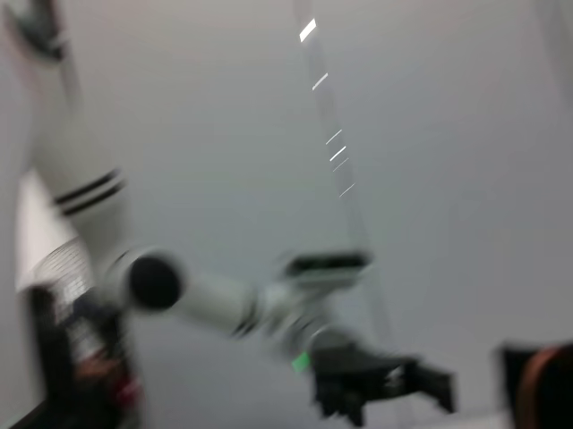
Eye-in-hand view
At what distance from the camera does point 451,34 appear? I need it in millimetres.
829 mm

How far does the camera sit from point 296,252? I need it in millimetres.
856 mm

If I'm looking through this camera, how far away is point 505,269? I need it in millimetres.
836 mm

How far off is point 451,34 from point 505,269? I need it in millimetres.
368 mm

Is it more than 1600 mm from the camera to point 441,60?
no

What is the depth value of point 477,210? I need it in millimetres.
838 mm

